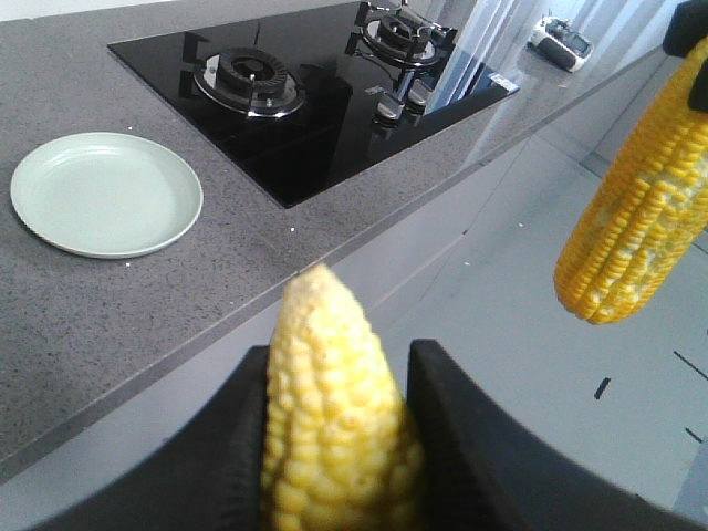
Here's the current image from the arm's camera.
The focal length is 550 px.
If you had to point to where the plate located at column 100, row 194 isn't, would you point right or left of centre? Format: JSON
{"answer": "right"}
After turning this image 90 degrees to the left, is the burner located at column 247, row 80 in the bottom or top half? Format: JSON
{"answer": "bottom"}
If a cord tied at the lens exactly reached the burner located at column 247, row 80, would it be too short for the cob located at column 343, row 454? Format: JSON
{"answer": "no"}
